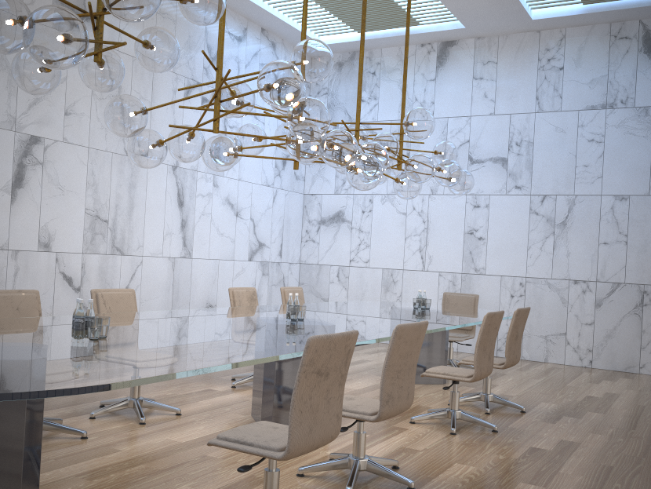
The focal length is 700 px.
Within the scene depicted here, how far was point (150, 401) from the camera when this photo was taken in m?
5.61

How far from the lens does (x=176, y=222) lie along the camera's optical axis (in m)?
9.58

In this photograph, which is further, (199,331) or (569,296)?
(569,296)

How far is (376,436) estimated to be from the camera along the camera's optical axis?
5363mm

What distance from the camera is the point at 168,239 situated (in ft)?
31.0

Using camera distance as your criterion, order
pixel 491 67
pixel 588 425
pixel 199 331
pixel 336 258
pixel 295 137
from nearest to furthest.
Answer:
pixel 199 331 < pixel 295 137 < pixel 588 425 < pixel 491 67 < pixel 336 258

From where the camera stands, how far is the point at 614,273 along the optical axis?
1000cm

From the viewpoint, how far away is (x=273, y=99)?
163 inches

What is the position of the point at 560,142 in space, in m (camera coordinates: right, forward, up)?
(3.50, 10.45, 1.52)

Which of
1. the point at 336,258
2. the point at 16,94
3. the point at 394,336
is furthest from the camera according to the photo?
the point at 336,258

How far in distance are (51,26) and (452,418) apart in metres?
4.25

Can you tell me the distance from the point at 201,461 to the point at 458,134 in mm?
8032

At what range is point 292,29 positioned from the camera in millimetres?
11213

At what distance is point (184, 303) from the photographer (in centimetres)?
979

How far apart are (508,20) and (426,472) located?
7.81 meters

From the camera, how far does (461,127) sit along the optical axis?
441 inches

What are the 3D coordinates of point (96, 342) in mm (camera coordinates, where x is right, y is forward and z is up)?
(-1201, 3611, -513)

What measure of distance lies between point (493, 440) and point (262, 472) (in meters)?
2.07

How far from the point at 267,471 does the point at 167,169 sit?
21.7ft

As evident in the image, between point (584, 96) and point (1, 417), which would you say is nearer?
point (1, 417)

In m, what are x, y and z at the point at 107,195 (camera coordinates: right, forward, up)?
(-2.67, 8.45, 0.59)

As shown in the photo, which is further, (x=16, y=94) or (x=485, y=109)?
(x=485, y=109)

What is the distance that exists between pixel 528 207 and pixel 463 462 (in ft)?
21.5
